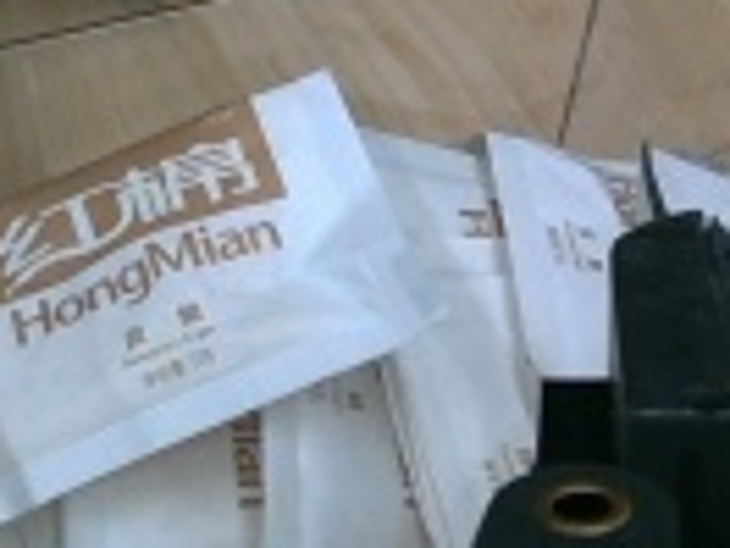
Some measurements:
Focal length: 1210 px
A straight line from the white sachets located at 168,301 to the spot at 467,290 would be 1.8 inches long.
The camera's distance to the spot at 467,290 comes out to 7.4 inches.
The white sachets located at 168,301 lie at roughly 6.7 inches from the camera.
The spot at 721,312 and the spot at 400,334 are 3.1 inches apart.
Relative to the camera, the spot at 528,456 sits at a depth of 6.8 inches.
